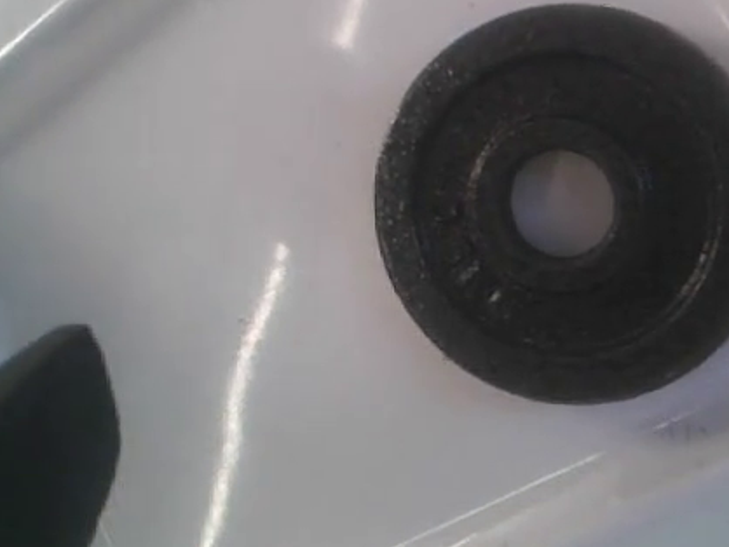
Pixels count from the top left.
Compute the depth of the white tray @ (189, 255) in camera coordinates. In centimeters, please. Return JSON.
Answer:
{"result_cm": 25.7}
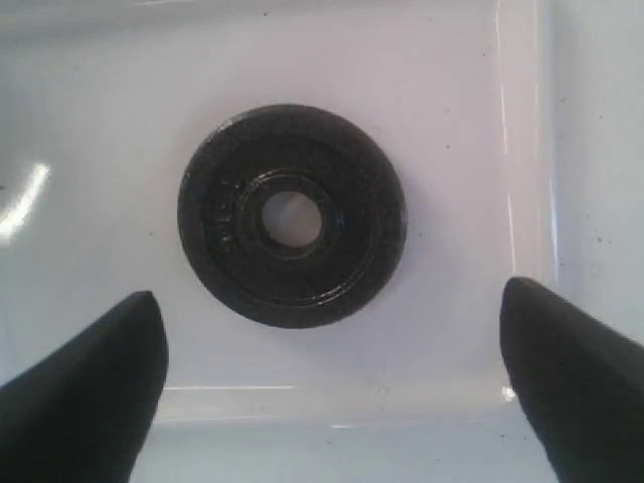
Compute the depth of pixel (239, 315) in camera coordinates. In centimeters, please. Return JSON.
Answer:
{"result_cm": 20.8}
